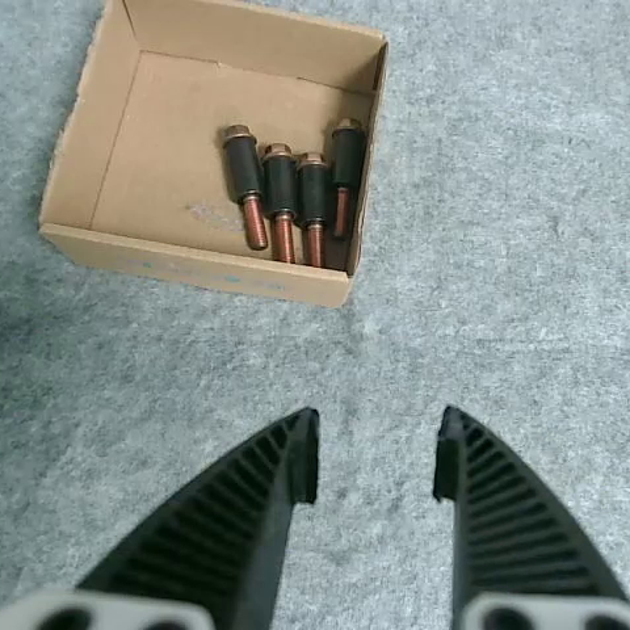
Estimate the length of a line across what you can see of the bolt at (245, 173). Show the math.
Real size ≈ 7.6 cm
Edge pixels: (236, 124), (260, 249)
Size in pixels = sqrt((260 - 236)^2 + (249 - 124)^2) = 127 px
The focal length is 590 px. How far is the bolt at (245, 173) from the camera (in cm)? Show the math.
Distance from the camera = focal length * real size / size in pixels = 590 * 7.6 / 127 = 35.3 cm
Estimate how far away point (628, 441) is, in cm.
33.8
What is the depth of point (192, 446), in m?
0.311
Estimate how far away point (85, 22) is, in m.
0.375
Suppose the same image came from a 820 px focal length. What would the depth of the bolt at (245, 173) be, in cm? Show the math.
Distance from the camera = focal length * real size / size in pixels = 820 * 7.6 / 127 = 49.1 cm
